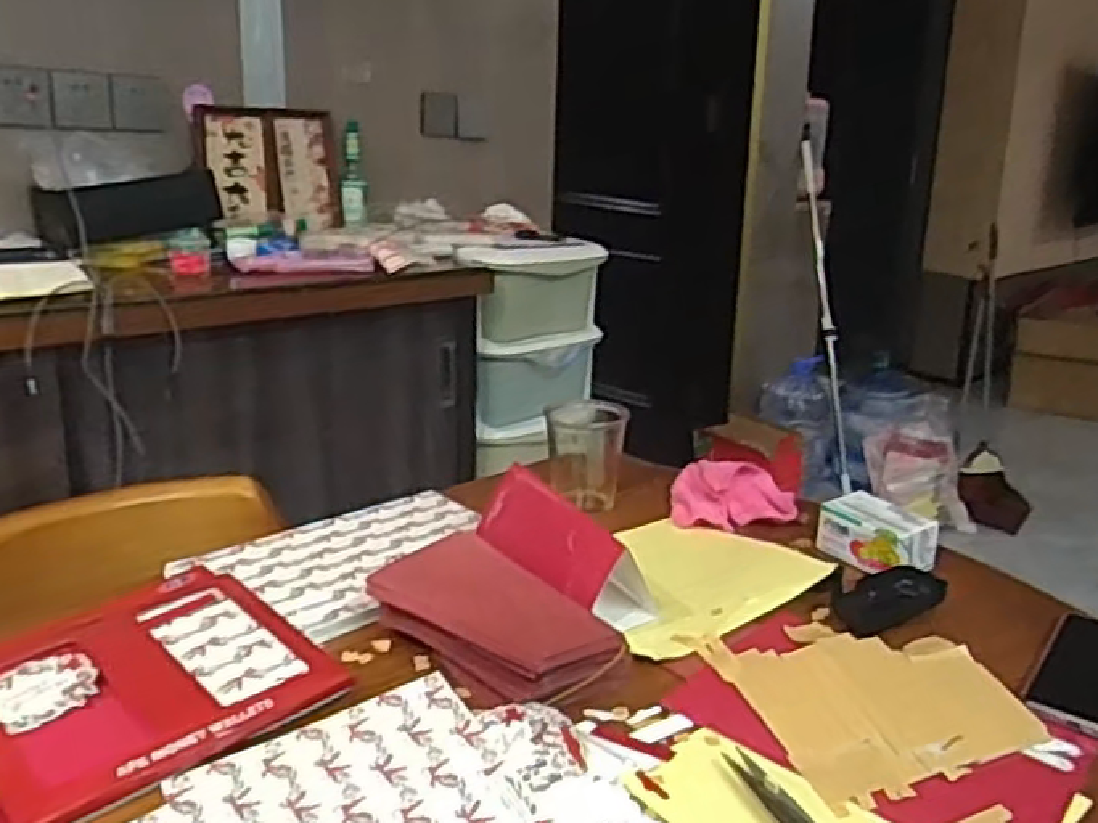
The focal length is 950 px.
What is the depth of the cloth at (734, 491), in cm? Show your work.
Opposite edges: (670, 492), (796, 500)
True size ≈ 13.1 cm
Size in pixels = √((796 - 670)² + (500 - 492)²) = 126 px
Depth = focal length × true size / size in pixels = 950 × 13.1 / 126 = 98.8 cm
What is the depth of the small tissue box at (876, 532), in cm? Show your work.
Opposite edges: (819, 510), (936, 560)
True size ≈ 12.3 cm
Size in pixels = √((936 - 819)² + (560 - 510)²) = 127 px
Depth = focal length × true size / size in pixels = 950 × 12.3 / 127 = 92.0 cm
